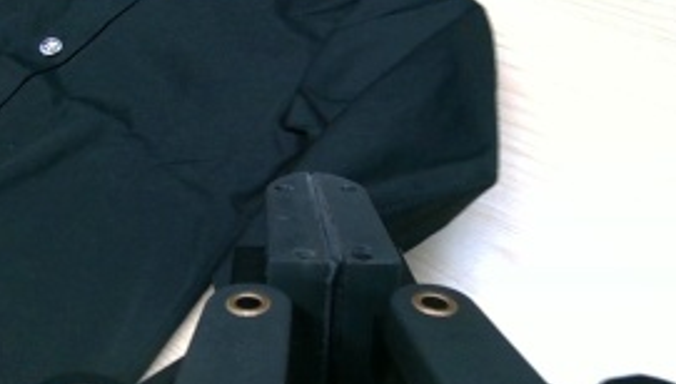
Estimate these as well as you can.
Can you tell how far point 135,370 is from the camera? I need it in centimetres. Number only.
19.2
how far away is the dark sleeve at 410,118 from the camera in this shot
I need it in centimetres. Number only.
24.2
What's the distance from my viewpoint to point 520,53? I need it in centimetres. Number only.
28.8
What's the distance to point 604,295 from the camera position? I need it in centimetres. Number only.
21.5
